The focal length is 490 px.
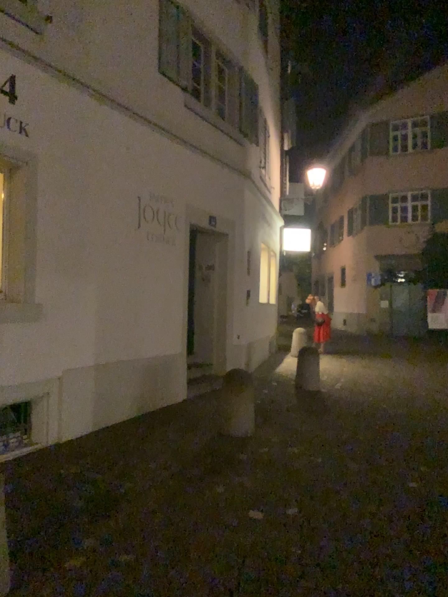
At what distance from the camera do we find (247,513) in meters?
3.38

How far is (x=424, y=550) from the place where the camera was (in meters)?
3.04

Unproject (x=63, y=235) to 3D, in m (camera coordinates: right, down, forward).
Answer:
(-1.54, -0.54, 4.75)

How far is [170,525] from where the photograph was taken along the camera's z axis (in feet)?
10.4

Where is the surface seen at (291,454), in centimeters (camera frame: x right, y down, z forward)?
(64, 152, 461)

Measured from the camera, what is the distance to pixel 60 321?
4719mm

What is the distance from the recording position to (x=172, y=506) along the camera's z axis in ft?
11.3

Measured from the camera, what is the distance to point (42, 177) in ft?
14.9

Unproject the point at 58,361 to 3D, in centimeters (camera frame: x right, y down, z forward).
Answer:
(-157, 66, 471)

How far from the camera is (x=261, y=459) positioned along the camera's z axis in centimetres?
444

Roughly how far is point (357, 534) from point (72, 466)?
2337mm

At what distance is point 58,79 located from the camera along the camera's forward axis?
182 inches

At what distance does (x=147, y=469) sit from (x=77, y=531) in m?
1.11

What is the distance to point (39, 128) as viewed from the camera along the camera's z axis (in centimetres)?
447

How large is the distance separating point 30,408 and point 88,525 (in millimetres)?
1697
